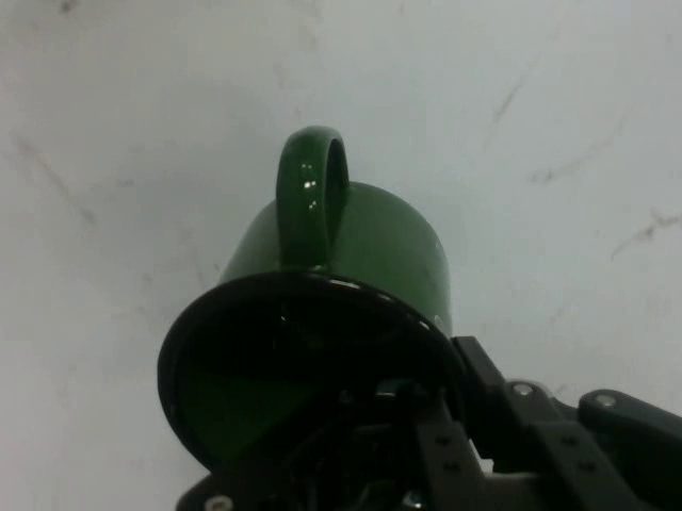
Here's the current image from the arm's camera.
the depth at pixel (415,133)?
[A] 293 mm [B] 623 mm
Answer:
[A]
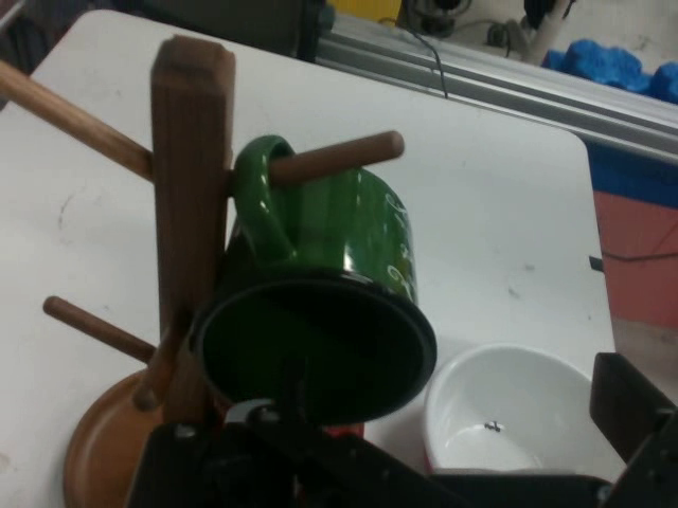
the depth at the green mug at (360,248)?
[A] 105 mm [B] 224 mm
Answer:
[B]
